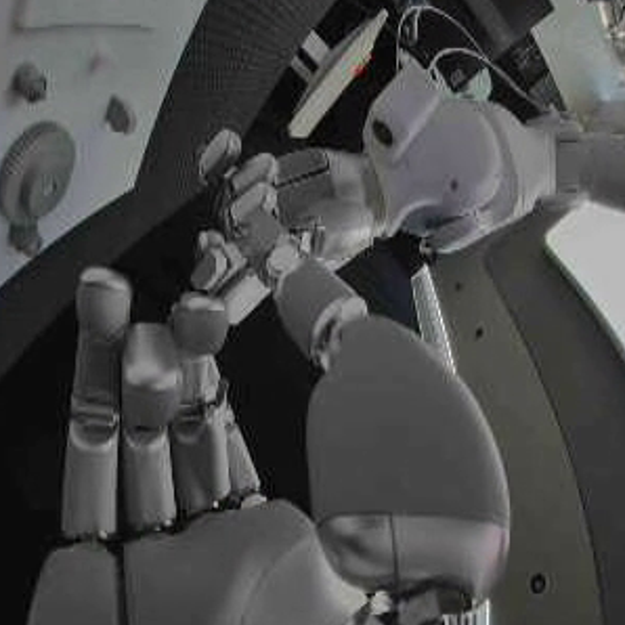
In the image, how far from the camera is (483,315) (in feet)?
6.514

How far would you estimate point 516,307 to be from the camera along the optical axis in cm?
161.8

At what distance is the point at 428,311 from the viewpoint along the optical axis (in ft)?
8.088

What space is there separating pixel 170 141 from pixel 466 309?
235.3 cm

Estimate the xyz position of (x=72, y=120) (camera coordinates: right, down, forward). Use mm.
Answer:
(-155, -110, 128)

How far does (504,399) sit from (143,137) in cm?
198.4

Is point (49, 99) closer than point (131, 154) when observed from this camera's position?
Yes

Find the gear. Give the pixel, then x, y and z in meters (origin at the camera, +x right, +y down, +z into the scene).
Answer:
(34, 173), at (-0.159, -0.072, 0.105)

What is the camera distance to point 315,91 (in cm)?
112.6

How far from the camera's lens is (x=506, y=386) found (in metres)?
1.567

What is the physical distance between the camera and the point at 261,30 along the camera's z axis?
30.7 centimetres

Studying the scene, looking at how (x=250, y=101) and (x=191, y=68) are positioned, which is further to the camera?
(x=250, y=101)

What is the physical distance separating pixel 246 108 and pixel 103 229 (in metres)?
0.351

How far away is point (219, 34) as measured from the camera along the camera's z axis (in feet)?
0.768

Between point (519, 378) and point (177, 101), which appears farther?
point (519, 378)

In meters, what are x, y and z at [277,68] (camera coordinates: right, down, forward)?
(-0.054, -0.387, 0.479)

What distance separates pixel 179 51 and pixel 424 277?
284.7cm

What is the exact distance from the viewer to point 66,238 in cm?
19.9
